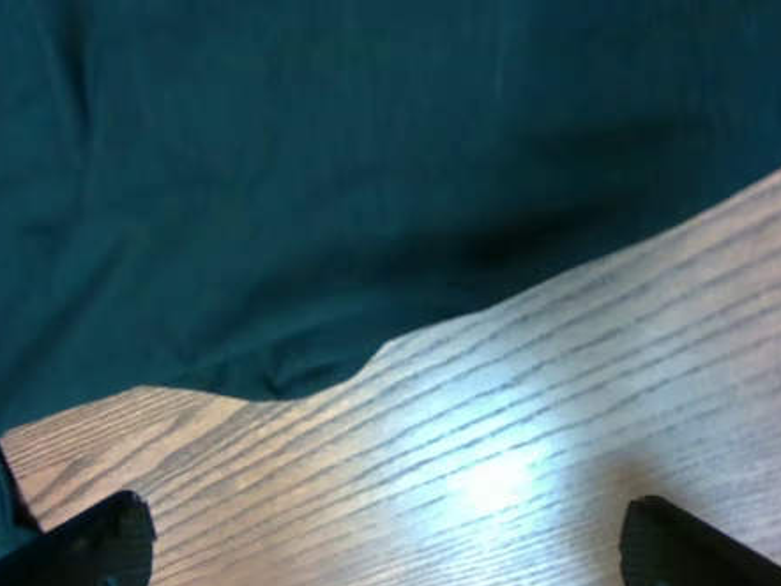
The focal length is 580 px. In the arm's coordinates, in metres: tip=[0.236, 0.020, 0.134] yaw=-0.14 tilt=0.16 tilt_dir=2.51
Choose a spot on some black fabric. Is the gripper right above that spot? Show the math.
Black fabric: at (175, 193)
Where the gripper would land: (439, 279)
Offset right in the picture: about -0.110 m
Offset up in the picture: about 0.031 m
Picture right, in the arm's axes = (cos(yaw), sin(yaw)) = (cos(-0.14), sin(-0.14)) = (0.990, -0.140)
Picture up, in the arm's axes = (-sin(yaw), cos(yaw)) = (0.140, 0.990)
Move = offset right * picture right + offset up * picture up = -0.110 * (0.990, -0.140) + 0.031 * (0.140, 0.990) = (-0.105, 0.046) m
Goal = tip + move = (0.236, 0.020) + (-0.105, 0.046) = (0.131, 0.066) m
Distance to move = sqrt((-0.105)^2 + 0.046^2) = 0.115 m
Lined up (within 0.02 m)? 0.115 >= 0.02, so no
